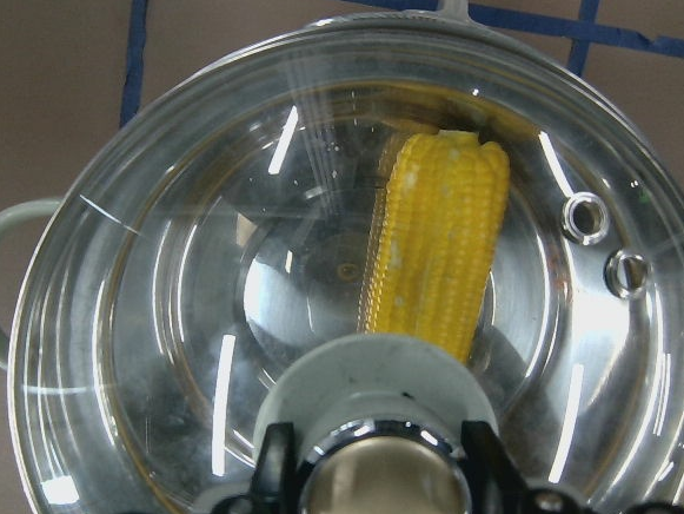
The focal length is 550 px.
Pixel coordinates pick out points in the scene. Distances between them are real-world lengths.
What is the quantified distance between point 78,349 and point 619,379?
21.4cm

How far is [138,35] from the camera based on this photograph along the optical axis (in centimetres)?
29.6

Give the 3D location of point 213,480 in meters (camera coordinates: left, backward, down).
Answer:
(0.060, -0.255, 0.104)

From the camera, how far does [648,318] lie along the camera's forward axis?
0.21 m

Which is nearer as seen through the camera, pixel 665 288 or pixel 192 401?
pixel 665 288

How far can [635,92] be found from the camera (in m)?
0.31

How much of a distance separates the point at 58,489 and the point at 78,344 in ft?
0.17

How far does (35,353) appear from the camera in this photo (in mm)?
190

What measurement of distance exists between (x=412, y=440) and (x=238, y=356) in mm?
174

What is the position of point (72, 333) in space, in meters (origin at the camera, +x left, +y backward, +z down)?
(0.098, -0.197, 0.028)

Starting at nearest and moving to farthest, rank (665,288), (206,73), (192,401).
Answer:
1. (206,73)
2. (665,288)
3. (192,401)

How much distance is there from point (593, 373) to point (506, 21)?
0.624ft

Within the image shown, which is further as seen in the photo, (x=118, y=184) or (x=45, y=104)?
(x=45, y=104)

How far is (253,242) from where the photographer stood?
0.922ft

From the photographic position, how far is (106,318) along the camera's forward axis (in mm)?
209

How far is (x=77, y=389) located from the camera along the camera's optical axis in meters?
0.20

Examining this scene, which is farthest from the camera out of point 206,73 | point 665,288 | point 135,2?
point 135,2

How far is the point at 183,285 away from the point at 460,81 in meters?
0.15

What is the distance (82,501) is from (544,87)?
220 millimetres

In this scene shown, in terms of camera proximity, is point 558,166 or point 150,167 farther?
point 558,166

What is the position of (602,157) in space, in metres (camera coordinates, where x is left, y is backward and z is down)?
(-0.092, -0.195, -0.035)

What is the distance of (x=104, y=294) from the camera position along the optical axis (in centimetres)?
20.3

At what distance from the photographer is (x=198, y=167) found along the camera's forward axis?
207 millimetres
